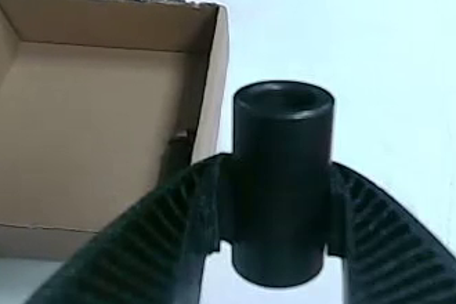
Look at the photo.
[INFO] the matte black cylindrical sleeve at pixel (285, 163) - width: 2.1 cm
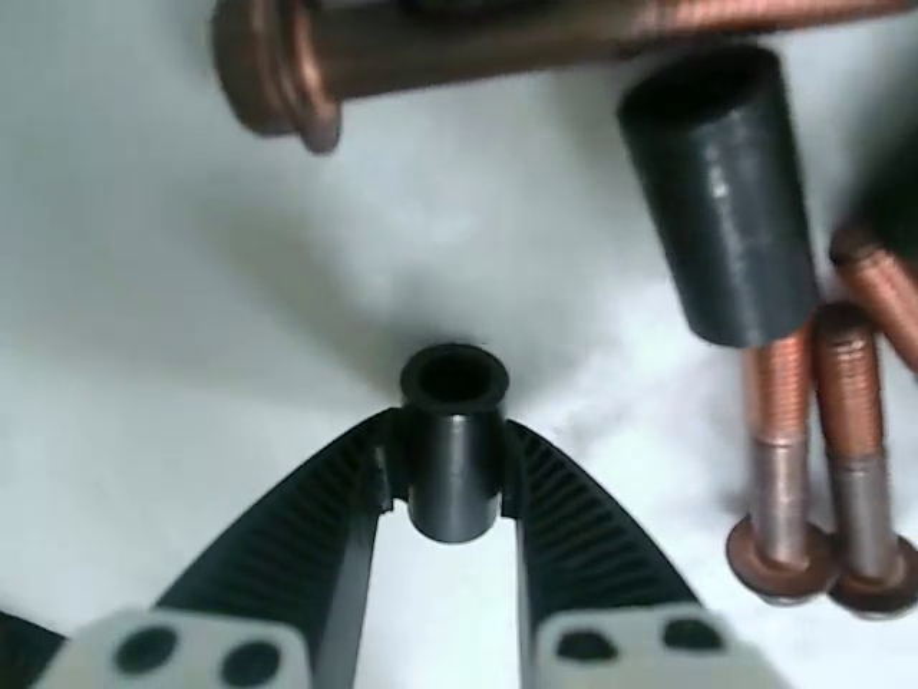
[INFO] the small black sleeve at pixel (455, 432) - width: 1.8 cm
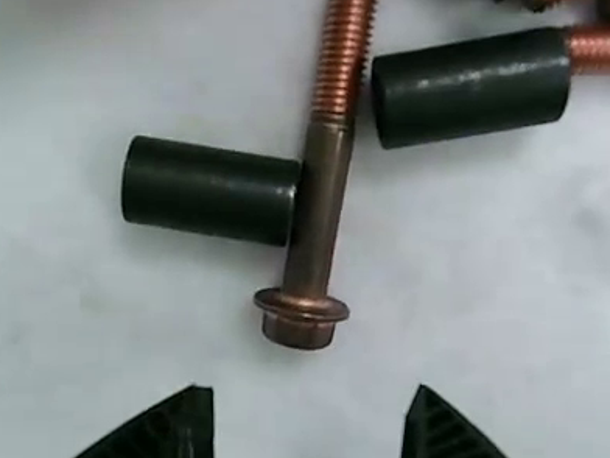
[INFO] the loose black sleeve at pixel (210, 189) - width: 1.8 cm
